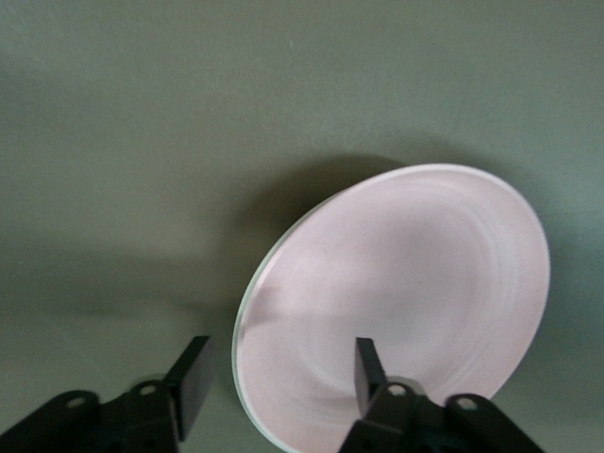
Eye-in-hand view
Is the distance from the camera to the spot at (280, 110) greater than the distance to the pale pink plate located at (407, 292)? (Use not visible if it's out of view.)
no
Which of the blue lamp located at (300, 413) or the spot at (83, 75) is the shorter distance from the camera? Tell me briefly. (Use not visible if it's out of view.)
not visible
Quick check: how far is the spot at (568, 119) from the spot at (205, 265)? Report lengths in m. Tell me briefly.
Straight line: 0.246m.
